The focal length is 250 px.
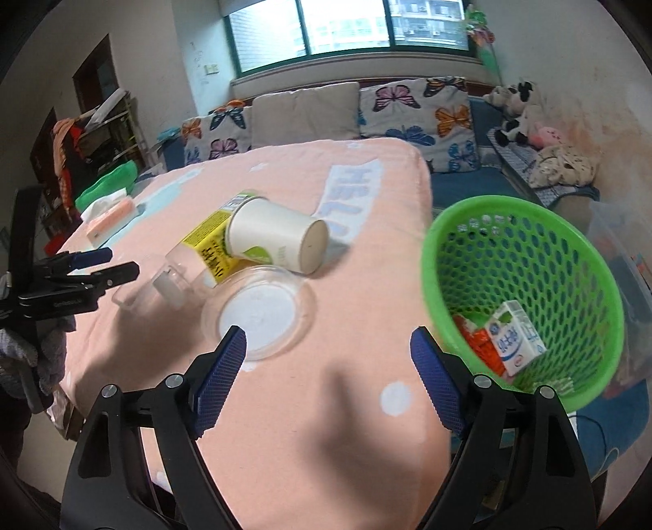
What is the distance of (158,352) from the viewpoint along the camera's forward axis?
0.195 metres

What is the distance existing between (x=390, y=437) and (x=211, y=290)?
220 millimetres

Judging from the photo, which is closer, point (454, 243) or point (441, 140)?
point (454, 243)

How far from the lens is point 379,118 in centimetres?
100.4

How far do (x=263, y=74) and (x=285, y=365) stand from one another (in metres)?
2.212

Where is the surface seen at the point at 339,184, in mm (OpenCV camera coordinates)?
(17, -123, 381)

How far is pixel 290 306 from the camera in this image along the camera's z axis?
0.219m

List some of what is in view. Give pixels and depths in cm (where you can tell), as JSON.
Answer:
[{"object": "clear bottle", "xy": [191, 261]}, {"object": "white paper cup", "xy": [277, 237], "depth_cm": 21.7}, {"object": "clear round lid", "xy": [261, 312]}, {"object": "green mesh basket", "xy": [444, 244]}]

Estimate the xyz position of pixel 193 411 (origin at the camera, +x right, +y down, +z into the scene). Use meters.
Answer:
(-0.043, 0.047, 0.061)

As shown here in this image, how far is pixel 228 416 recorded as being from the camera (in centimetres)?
14.8

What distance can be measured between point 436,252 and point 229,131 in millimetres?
1348

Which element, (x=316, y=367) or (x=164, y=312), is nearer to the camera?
(x=316, y=367)

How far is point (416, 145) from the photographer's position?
3.293ft

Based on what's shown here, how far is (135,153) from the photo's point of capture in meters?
1.560

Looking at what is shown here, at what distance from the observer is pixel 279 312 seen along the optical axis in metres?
0.215

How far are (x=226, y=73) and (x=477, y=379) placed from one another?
240.7cm

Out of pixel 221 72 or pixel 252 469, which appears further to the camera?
pixel 221 72

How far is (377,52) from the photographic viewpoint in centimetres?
135.6
